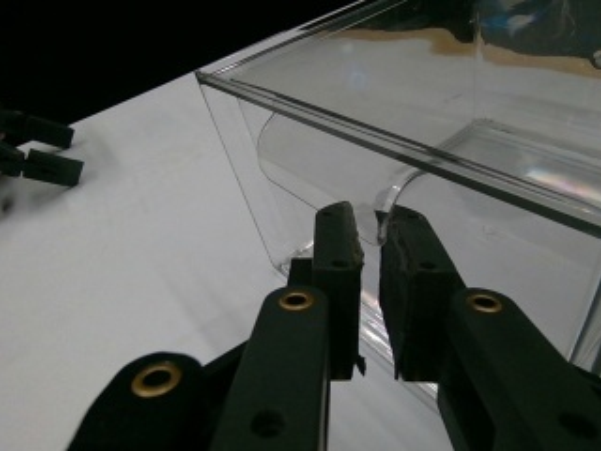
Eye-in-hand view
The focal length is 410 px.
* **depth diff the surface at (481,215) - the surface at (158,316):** -6 inches
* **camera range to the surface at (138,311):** 9 inches
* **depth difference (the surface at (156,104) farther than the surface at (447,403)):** 16 inches
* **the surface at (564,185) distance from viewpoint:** 9 inches
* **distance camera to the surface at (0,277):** 12 inches
